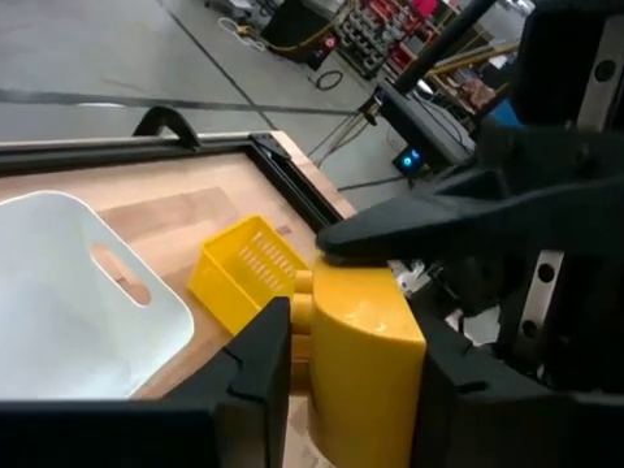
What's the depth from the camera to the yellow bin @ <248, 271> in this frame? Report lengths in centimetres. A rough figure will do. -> The depth is 48 cm.
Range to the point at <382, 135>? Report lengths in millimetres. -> Its depth is about 4901 mm.
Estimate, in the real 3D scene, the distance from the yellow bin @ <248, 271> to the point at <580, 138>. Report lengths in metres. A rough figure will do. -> It comes to 0.39 m.
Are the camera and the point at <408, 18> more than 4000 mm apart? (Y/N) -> Y.
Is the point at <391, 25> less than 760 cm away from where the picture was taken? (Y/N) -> Y.
